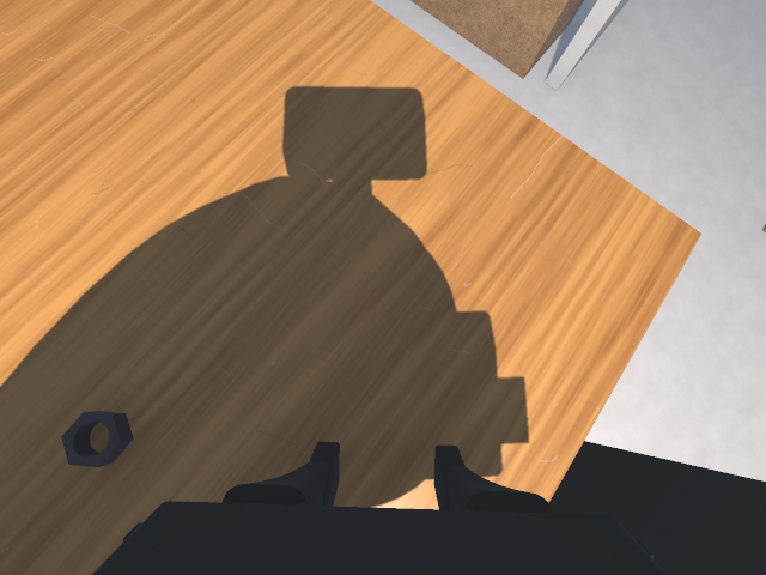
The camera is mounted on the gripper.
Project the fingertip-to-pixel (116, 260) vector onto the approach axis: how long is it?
Approximately 0.016 meters.
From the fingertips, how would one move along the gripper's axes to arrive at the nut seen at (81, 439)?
0.102 meters to the left, then 0.011 meters up, then 0.006 meters back.
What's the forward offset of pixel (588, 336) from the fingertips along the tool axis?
Approximately 0.028 meters.
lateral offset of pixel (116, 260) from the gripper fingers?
0.104 meters to the left.
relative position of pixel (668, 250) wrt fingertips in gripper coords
0.124 meters to the right, then 0.075 meters up, then 0.043 meters forward.
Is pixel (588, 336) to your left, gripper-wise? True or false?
False.
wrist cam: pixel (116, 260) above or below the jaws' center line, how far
0.071 meters up.
